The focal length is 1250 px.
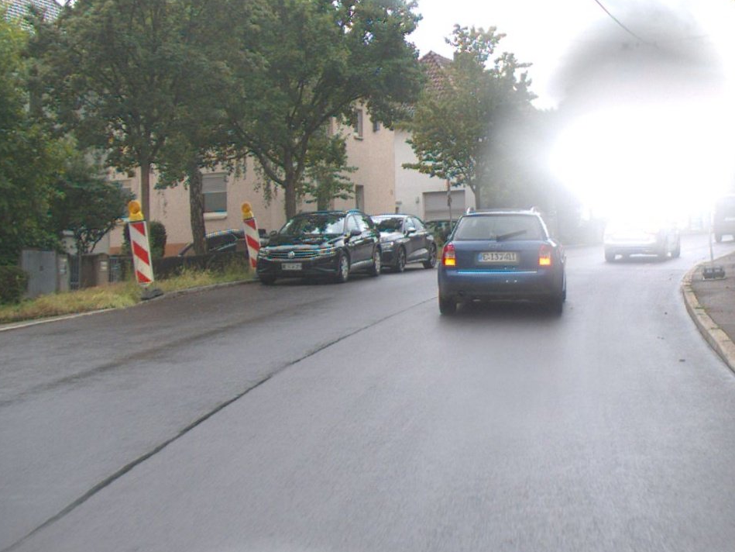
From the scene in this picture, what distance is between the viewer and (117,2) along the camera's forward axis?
77.9ft

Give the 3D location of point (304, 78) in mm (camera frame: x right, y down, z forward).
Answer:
(-1577, -4738, 31751)

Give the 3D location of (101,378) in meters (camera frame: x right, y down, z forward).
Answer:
(-2.33, 0.85, 11.46)

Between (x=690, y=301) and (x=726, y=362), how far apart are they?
22.7 ft

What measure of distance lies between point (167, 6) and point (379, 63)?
25.5ft

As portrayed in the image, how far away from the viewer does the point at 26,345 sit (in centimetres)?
1510

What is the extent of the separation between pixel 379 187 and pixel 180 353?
3856cm

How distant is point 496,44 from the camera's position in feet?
157

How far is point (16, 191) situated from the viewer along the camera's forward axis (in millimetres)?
26766

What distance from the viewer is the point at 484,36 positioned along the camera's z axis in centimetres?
4769

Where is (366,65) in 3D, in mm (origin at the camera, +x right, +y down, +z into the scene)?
(-17, -5098, 31765)

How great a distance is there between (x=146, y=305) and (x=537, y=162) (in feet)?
129

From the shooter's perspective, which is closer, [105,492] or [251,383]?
[105,492]

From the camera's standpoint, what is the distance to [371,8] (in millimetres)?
31573

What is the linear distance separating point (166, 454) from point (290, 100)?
23035mm

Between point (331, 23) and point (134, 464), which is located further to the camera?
point (331, 23)

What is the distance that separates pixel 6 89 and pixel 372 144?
27605 mm

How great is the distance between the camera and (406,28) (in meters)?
31.5

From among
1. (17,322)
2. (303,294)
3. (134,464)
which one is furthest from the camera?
(303,294)

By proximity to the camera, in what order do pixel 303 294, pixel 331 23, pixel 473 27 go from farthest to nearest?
pixel 473 27 > pixel 331 23 > pixel 303 294

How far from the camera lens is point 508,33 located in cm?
4896

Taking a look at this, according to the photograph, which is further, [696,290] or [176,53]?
[176,53]

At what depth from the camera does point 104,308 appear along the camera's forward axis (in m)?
20.9
